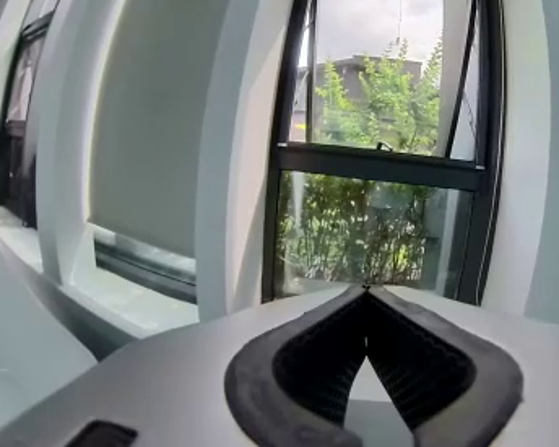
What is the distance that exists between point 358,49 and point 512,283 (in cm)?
102.5

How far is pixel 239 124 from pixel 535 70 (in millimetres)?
809

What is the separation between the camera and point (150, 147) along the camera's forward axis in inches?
34.83

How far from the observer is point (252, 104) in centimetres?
61.2

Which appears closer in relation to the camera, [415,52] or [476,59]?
[476,59]

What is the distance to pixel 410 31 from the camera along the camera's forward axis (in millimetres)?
697

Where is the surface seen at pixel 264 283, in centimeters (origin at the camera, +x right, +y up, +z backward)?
(-6.2, -22.7, -98.2)

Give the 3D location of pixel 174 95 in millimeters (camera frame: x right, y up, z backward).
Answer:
(-384, 414, -795)

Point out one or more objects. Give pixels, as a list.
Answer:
- thin cord (398,25)
- window (389,166)

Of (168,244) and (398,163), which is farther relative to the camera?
(168,244)

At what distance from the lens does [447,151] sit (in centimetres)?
84.0

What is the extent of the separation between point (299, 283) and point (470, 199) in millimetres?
797

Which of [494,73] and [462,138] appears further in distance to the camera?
[462,138]

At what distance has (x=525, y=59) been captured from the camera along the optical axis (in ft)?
1.16

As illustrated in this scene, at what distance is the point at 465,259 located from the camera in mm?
759

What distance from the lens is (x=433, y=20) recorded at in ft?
2.09

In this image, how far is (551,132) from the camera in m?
0.31

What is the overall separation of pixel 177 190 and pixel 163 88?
1.202ft
